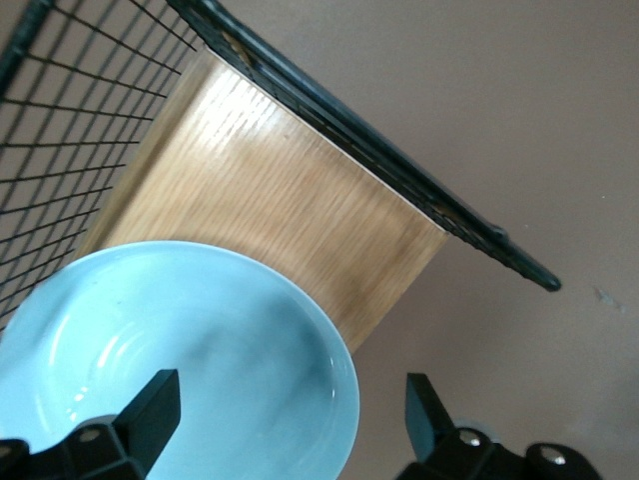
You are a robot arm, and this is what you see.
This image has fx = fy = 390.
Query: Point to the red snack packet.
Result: No red snack packet in view, so I can't say.
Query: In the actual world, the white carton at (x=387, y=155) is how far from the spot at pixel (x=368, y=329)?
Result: I don't see the white carton anywhere in the frame.
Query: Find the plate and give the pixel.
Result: (x=180, y=349)
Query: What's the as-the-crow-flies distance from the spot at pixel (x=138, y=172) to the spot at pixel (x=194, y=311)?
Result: roughly 2.9 inches
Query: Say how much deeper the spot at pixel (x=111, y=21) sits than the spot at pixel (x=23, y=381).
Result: by 4.6 inches
